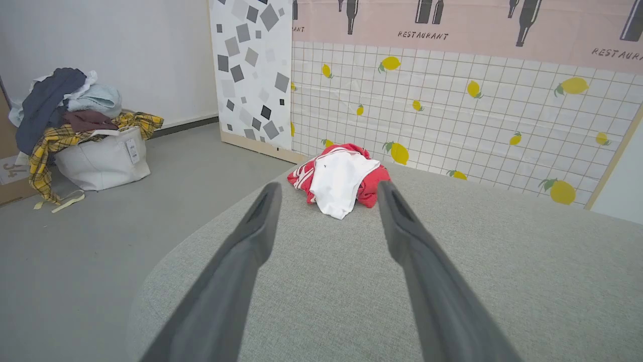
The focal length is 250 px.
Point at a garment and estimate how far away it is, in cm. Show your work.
Location: (341, 178)
Edges: (315, 165), (357, 191)
Span in the image = √((357 - 315)² + (191 - 165)²) = 49 px
Physical span ≈ 7.8 cm
Distance = focal length · physical span / span in the image = 250 · 7.8 / 49 = 39.8 cm
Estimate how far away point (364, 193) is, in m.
0.39
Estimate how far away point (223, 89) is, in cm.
143.3
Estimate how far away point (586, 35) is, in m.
0.67
